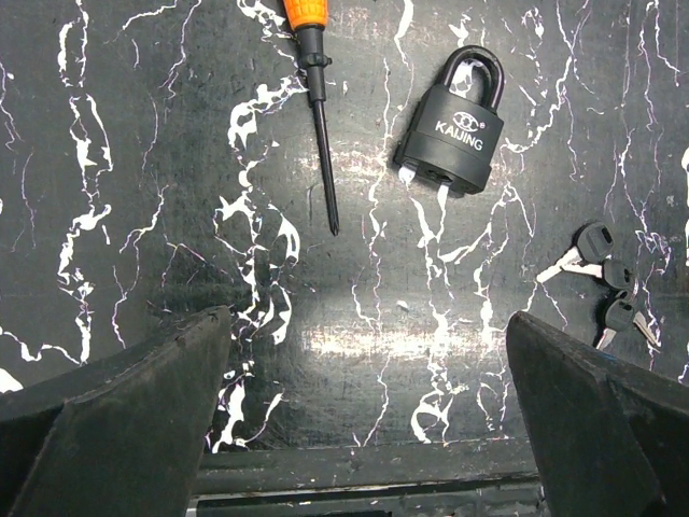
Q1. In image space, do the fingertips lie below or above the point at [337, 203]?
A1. below

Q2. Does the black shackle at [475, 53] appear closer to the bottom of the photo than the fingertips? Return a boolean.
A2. false

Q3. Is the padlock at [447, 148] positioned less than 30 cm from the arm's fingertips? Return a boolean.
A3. true

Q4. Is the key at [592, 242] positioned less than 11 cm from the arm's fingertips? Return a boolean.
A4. false

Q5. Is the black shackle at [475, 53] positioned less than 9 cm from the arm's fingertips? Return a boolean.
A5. false

